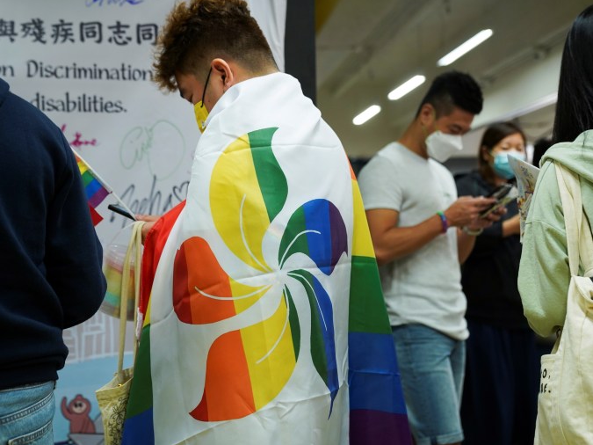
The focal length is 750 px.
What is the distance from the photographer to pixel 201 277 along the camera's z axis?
1651mm

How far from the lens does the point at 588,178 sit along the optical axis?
1.55 metres

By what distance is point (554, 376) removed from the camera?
145cm

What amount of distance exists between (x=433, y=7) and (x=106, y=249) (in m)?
8.00

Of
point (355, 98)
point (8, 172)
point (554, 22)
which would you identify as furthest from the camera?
point (355, 98)

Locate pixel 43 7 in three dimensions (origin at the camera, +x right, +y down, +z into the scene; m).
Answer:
(-0.91, -0.78, 2.72)

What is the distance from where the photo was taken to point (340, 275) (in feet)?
5.85

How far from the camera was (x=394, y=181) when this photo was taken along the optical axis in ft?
9.72

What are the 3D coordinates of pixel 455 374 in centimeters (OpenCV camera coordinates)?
(63, 60, 299)

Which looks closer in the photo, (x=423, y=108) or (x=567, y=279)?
(x=567, y=279)

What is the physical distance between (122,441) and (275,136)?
0.77 m

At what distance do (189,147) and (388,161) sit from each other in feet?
2.62

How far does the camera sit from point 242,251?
166cm

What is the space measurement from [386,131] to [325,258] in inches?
562

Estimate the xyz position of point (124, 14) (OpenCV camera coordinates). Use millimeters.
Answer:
(-634, -765, 2771)

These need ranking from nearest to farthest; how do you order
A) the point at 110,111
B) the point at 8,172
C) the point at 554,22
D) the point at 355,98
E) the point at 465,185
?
the point at 8,172
the point at 110,111
the point at 465,185
the point at 554,22
the point at 355,98

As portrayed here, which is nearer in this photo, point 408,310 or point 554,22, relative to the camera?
point 408,310

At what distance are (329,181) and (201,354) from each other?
0.51 meters

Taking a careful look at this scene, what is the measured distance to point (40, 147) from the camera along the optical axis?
1530 mm

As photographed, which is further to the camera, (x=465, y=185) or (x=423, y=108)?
(x=465, y=185)

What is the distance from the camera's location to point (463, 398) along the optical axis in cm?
374

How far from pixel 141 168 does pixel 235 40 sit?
3.10 ft

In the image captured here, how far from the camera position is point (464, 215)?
292 cm
